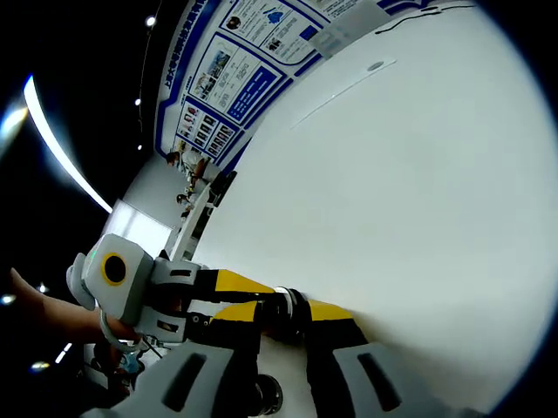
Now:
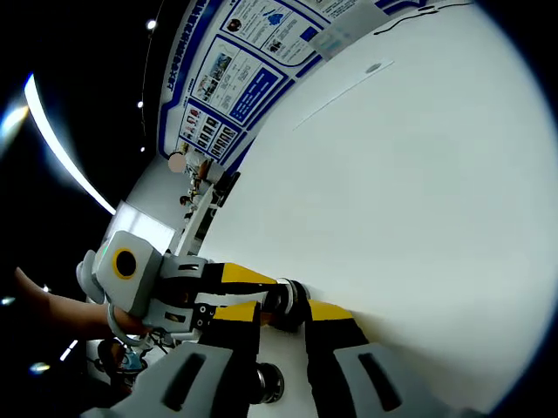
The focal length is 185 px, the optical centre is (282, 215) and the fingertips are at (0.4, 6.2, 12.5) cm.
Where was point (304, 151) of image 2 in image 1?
[301, 151]
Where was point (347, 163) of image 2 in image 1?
[345, 164]
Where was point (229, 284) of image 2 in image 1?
[224, 292]
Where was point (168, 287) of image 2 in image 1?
[160, 294]
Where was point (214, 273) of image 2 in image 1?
[208, 280]
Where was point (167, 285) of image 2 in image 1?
[159, 291]
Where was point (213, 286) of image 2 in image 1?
[206, 294]
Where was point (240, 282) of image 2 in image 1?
[235, 291]
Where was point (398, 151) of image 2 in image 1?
[398, 152]
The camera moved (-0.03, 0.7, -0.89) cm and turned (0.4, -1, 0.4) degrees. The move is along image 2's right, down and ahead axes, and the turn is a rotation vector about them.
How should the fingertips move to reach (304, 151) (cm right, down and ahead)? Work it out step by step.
Match in image 1: (301, 151)
Lens distortion: small
Corrected for the turn = (301, 151) rotated by (-0.4, 1, -0.4) degrees = (304, 152)
Parallax in y = 152 - 151 = 1 px, too small to triangulate
Depth ~ 29.4 cm
Right of the camera ~ 3.7 cm
Down from the camera ~ -10.8 cm
Offset = (right, down, depth) - fingertips = (3.7, -10.8, 29.4) - (0.4, 6.2, 12.5) = (3.3, -17.0, 16.9) cm
Between the fingers? no
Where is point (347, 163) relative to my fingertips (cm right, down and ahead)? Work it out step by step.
Match in image 1: (345, 164)
Lens distortion: small
Corrected for the turn = (345, 164) rotated by (-0.4, 1, -0.4) degrees = (348, 165)
Parallax in y = 165 - 163 = 2 px, too small to triangulate
Depth ~ 18.4 cm
Right of the camera ~ 6.9 cm
Down from the camera ~ -5.6 cm
Offset = (right, down, depth) - fingertips = (6.9, -5.6, 18.4) - (0.4, 6.2, 12.5) = (6.5, -11.8, 5.9) cm
Between the fingers? no
